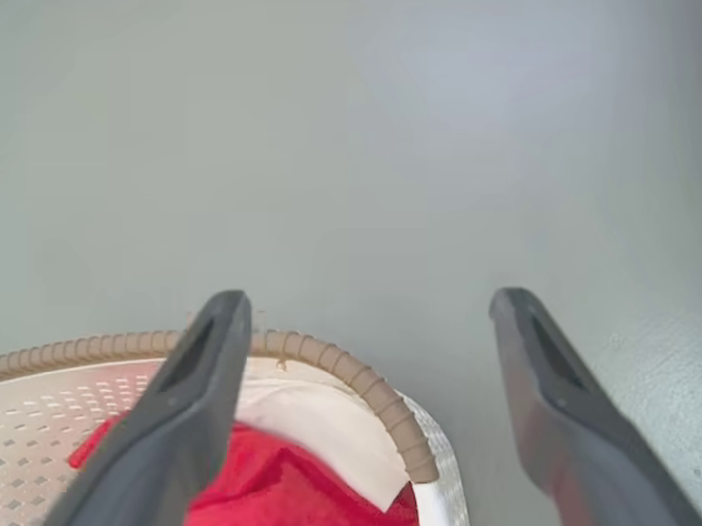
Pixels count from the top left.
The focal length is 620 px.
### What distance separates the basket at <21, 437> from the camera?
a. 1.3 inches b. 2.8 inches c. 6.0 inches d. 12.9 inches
d

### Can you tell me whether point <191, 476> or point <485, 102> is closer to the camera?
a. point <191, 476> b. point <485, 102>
a

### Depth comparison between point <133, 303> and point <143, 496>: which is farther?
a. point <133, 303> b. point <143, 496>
a

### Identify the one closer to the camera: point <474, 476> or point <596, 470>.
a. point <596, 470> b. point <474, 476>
a

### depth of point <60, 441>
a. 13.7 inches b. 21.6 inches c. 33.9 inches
a

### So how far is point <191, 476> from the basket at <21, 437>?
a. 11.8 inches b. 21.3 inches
a

